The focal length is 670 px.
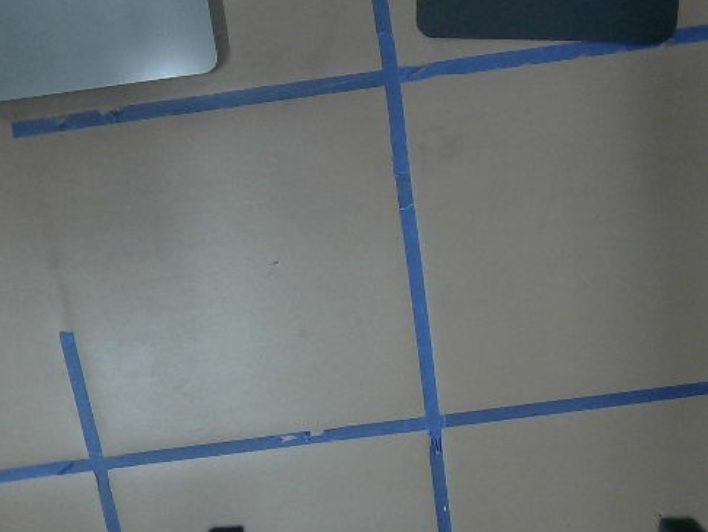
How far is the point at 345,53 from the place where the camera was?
0.437m

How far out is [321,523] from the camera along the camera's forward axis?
19.69 inches

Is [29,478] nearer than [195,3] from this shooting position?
No

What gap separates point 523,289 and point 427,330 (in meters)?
0.072

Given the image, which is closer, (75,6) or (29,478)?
(75,6)

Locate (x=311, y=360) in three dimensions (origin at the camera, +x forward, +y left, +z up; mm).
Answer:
(477, 30, -67)

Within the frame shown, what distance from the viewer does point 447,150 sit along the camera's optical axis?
17.48 inches

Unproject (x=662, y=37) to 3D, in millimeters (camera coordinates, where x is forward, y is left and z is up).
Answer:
(422, -197, 146)

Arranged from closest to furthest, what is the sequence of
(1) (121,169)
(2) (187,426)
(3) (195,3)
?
(3) (195,3) < (1) (121,169) < (2) (187,426)

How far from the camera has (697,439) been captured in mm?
469

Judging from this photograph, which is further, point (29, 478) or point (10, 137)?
point (29, 478)

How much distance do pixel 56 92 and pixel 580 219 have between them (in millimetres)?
350

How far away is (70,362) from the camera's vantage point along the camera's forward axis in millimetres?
488

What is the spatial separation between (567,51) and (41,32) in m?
0.332

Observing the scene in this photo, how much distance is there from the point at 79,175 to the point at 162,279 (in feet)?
0.283

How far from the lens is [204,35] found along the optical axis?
17.18 inches

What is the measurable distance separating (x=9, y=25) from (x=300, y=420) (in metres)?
0.319

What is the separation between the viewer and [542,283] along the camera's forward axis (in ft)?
1.496

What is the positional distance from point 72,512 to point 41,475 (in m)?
0.035

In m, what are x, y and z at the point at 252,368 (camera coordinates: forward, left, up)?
(0.481, 0.071, -0.072)

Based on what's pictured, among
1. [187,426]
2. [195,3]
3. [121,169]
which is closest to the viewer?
[195,3]

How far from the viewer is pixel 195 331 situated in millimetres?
478

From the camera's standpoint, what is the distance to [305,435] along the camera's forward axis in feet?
1.600
